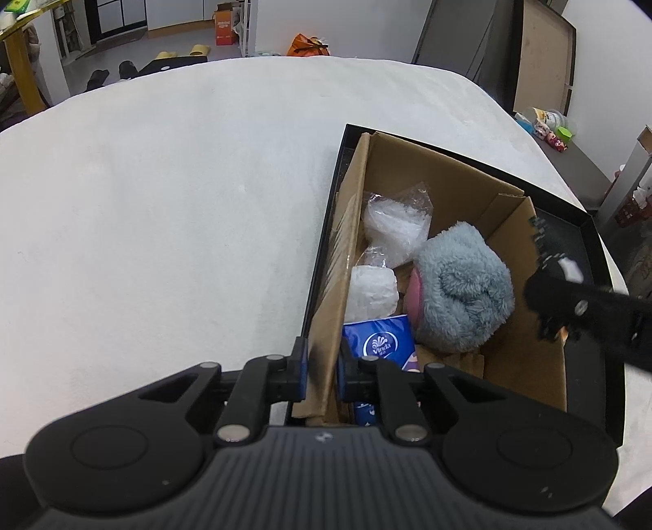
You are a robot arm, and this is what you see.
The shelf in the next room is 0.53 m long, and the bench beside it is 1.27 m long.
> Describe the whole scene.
A table with a white cover fills most of the view, and on it an open cardboard box sits in a black tray. The box holds a fluffy grey-blue bundle, white items in clear plastic and a blue package, with black gripper parts in front and at the right. Behind the table are a floor, pale walls and various household items.
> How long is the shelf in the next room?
0.53 m
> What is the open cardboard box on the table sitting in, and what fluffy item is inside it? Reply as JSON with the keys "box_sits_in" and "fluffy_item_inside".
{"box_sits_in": "black tray", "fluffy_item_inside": "grey-blue fluffy bundle"}
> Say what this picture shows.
A black gripper reaches towards an open cardboard box of soft and packaged items on a white-covered table.
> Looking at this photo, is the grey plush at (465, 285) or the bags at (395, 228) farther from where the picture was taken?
The bags are further.
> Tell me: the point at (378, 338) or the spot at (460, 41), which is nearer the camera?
Closer: the point at (378, 338)
